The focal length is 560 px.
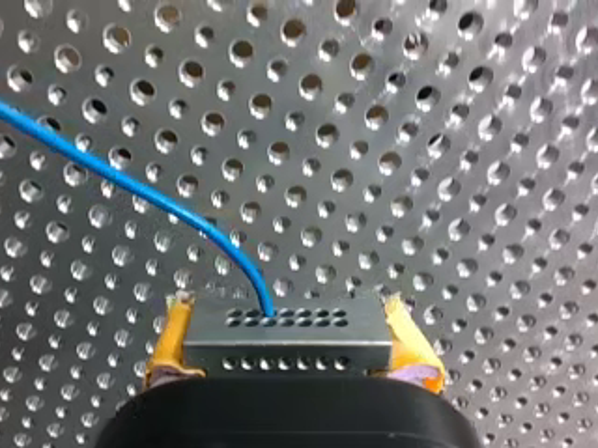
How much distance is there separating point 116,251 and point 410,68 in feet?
0.47

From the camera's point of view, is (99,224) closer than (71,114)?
No

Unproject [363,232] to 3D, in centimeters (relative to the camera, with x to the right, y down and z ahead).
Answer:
(2.8, 0.4, 24.4)

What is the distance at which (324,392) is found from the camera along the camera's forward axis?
0.281 feet

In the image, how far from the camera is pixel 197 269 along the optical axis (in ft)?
0.81

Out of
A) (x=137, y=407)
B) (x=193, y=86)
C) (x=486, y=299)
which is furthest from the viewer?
(x=486, y=299)

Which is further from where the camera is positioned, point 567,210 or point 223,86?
point 567,210

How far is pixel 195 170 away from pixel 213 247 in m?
0.04

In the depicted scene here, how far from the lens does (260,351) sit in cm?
10.7

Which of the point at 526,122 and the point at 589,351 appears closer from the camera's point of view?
the point at 526,122

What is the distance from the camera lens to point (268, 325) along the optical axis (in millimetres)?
113

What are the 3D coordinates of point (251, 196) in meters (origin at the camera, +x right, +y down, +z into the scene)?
(-0.020, -0.011, 0.233)

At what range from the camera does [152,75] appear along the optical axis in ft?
0.69

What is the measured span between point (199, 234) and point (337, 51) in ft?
0.31

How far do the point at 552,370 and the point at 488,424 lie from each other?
45 mm

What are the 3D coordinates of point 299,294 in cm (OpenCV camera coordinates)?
(0.0, 3.2, 25.7)

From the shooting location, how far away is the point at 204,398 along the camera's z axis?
0.274 feet

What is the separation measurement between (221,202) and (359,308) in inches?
5.09

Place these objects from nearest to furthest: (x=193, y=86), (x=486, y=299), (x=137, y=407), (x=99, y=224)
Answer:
1. (x=137, y=407)
2. (x=193, y=86)
3. (x=99, y=224)
4. (x=486, y=299)

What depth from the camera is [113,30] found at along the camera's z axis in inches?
7.95

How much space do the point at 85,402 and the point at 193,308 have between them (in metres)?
0.20

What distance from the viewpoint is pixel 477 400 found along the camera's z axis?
0.29 meters

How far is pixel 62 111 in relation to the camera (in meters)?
0.21
